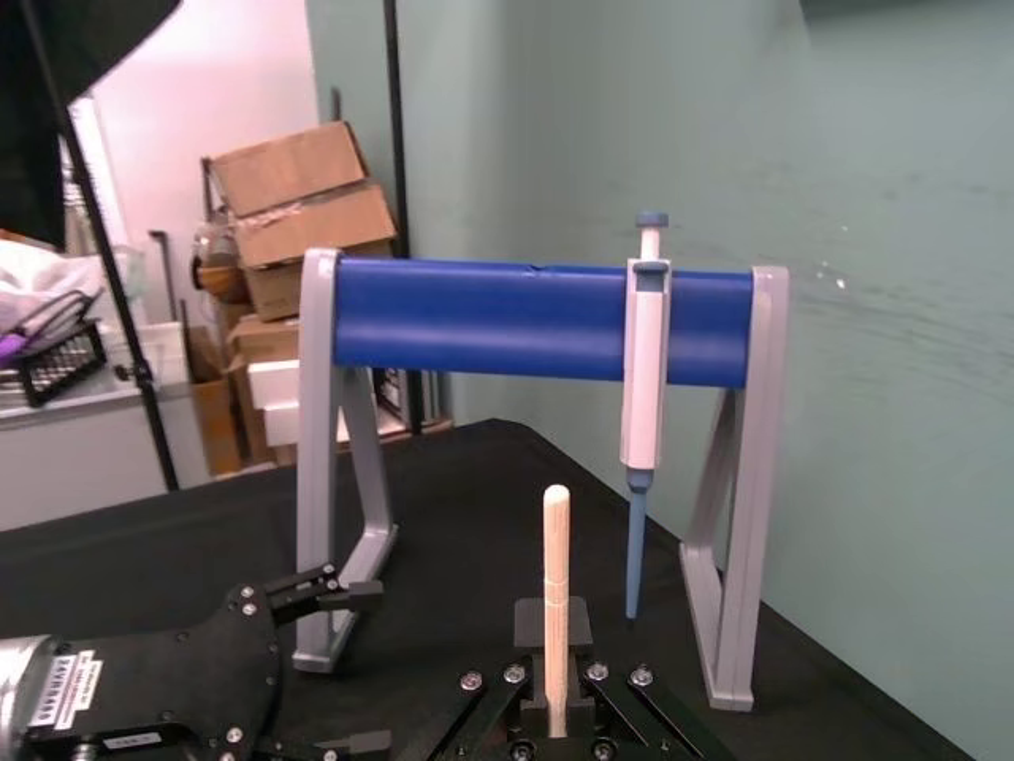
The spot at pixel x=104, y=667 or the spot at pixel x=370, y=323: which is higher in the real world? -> spot at pixel x=370, y=323
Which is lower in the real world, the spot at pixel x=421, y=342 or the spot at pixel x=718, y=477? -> spot at pixel x=718, y=477
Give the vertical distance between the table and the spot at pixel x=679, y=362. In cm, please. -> 21.9
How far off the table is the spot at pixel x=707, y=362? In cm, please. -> 22.0
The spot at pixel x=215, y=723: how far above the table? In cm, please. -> 10.9
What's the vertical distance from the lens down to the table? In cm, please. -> 34.7
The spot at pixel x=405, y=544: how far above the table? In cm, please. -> 0.0
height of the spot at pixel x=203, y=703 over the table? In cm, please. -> 11.3
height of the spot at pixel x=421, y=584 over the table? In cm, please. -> 0.0
